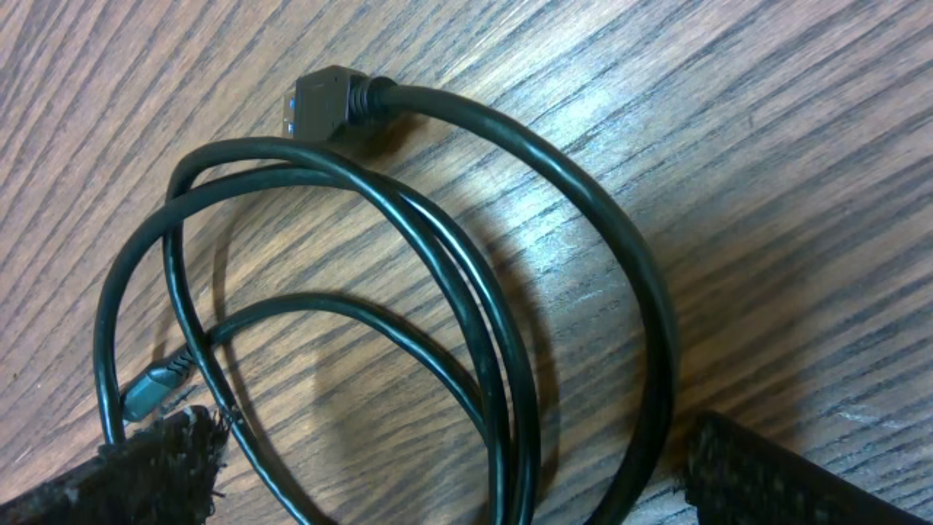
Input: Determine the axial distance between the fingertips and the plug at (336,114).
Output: It's 3.7 cm.
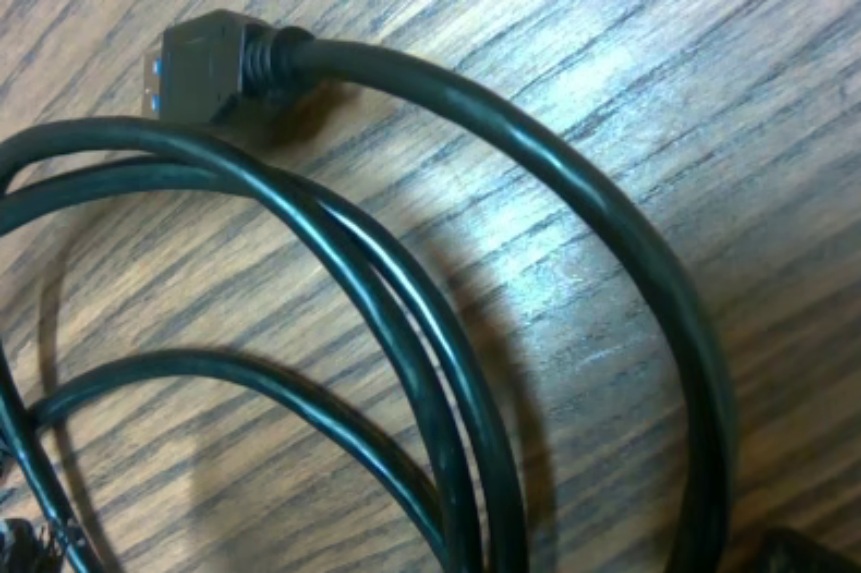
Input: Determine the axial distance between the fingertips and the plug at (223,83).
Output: It's 3.7 cm.
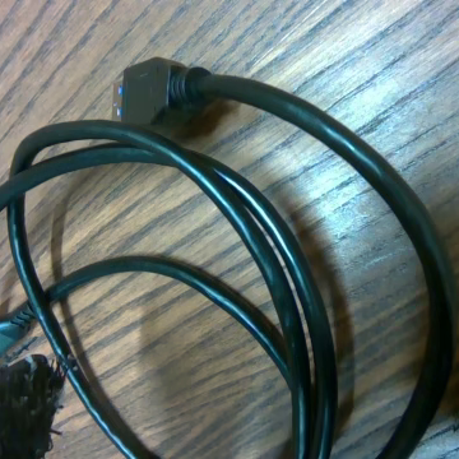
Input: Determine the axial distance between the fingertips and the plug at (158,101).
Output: It's 3.7 cm.
